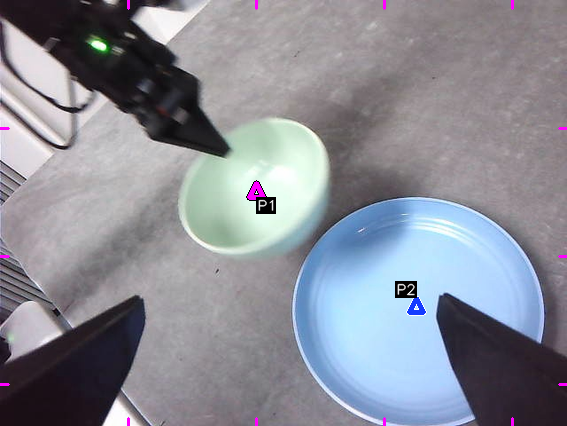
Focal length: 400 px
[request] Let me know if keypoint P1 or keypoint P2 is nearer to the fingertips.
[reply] keypoint P2
